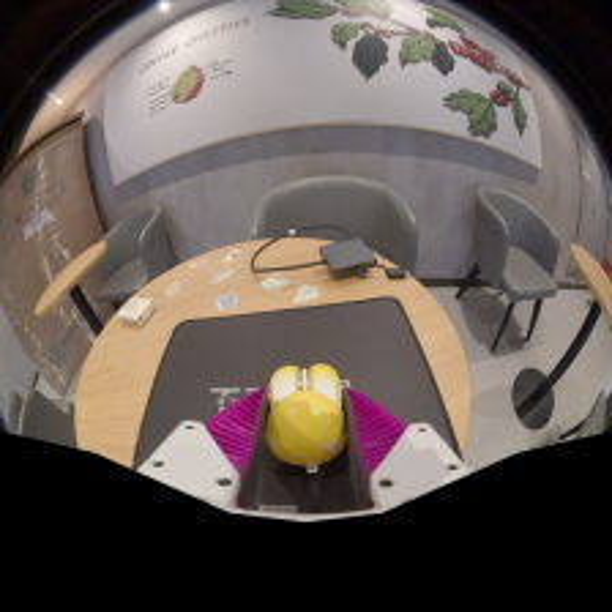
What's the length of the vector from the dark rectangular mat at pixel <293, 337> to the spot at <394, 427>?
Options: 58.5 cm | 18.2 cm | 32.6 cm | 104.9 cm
18.2 cm
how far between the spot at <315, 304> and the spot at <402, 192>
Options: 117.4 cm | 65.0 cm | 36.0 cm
117.4 cm
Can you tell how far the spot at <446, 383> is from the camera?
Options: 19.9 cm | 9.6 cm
19.9 cm
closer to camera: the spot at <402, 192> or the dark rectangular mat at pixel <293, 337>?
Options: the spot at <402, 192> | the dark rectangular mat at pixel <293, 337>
the dark rectangular mat at pixel <293, 337>
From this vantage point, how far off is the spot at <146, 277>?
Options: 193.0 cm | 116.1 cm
116.1 cm
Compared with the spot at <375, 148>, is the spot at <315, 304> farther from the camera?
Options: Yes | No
No
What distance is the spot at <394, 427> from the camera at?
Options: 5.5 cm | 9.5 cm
9.5 cm
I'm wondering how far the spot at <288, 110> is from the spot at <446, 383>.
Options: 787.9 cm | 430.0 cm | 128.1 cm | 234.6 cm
128.1 cm
